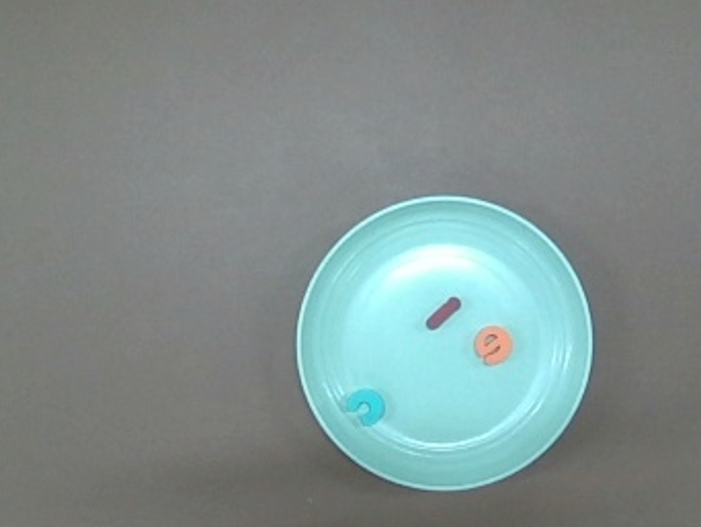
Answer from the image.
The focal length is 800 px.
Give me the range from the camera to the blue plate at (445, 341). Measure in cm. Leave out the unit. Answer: 54.8
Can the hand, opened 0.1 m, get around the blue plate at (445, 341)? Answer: Nope.
